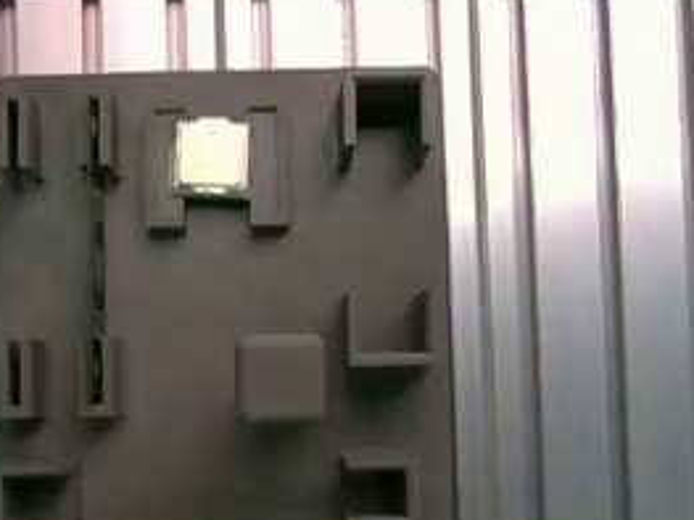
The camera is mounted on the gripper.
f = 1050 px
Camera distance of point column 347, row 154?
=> 46.3 cm.
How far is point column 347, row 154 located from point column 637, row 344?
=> 16.1 cm.
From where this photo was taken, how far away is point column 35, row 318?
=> 46.7 cm.
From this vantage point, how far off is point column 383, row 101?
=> 47.7 cm.
